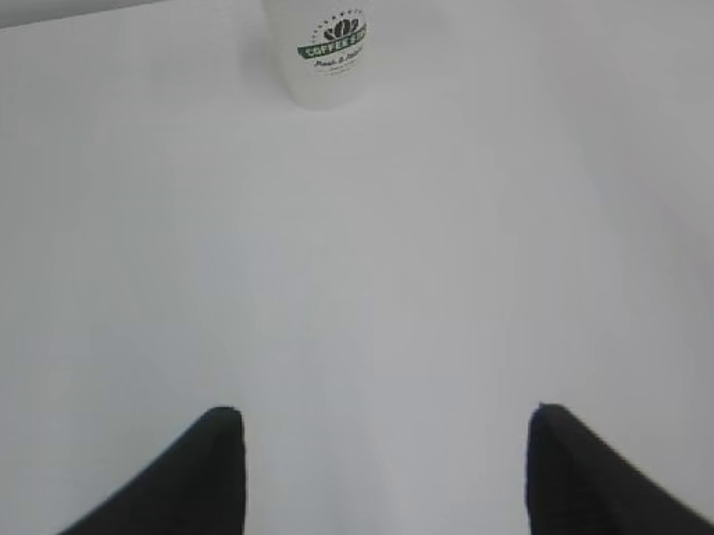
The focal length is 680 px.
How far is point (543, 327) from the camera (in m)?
0.397
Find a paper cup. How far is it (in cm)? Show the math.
Position in the image: (313, 4)
Opposite edges: (274, 38), (364, 38)
Size in pixels = 364 - 274 = 90 px
Physical size: about 6.2 cm
Depth = focal length * physical size / size in pixels = 680 * 6.2 / 90 = 46.8 cm
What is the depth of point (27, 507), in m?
0.349
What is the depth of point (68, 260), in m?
0.441
